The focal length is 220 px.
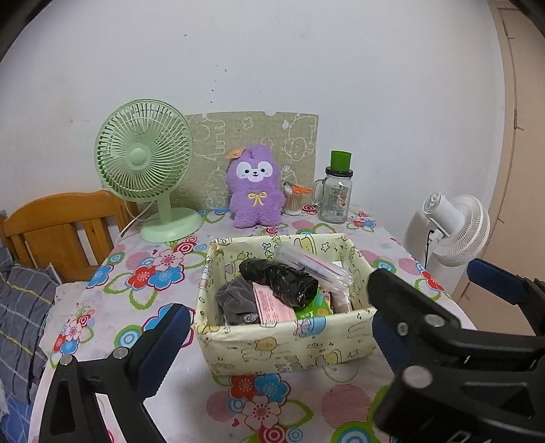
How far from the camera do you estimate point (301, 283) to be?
23.0 centimetres

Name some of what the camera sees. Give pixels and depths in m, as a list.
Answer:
- mint-green desk fan (146,174): 0.378 m
- yellow bow (257,198): 0.532 m
- pink paper slip (273,308): 0.231 m
- green cap (341,162): 0.520 m
- beige patterned mat (241,133): 0.588 m
- counter (139,304): 0.301 m

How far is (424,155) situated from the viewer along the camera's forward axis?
2.239 ft

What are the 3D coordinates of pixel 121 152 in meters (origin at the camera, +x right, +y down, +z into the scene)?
(-0.289, -0.139, 0.346)

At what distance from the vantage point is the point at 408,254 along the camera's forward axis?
44.2cm

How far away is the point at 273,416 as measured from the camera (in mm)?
163

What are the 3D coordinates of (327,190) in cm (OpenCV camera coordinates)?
(14.0, -8.2, 55.7)

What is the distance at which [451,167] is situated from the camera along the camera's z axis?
715 millimetres

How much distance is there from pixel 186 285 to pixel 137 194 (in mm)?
220

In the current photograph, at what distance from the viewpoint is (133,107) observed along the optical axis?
1.058 feet

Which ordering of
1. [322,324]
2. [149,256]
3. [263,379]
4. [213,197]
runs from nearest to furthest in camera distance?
[322,324]
[263,379]
[149,256]
[213,197]

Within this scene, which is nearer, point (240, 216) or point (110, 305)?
point (110, 305)

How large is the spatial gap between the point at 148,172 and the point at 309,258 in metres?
0.34

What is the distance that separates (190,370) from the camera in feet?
0.69

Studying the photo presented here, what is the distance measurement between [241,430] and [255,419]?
0.066 feet

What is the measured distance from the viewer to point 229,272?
31.5cm

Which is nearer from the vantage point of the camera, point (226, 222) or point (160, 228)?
point (160, 228)

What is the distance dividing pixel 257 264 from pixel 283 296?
53 millimetres
